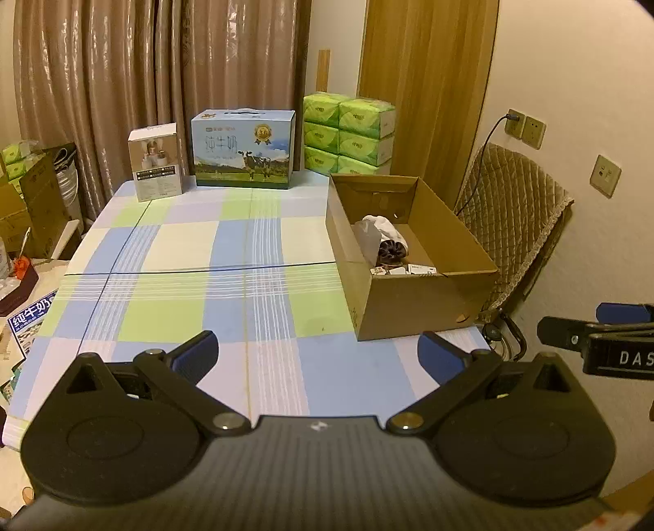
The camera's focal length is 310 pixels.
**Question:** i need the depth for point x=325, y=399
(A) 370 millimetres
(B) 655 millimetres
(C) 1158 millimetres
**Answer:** A

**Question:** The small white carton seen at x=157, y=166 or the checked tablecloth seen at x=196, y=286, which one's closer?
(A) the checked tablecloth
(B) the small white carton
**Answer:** A

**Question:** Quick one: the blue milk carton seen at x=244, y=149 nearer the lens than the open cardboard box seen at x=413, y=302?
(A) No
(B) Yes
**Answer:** A

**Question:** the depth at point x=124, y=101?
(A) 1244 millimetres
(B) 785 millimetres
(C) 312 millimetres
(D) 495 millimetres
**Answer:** A

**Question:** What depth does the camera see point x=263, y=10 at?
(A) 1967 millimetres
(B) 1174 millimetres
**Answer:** B

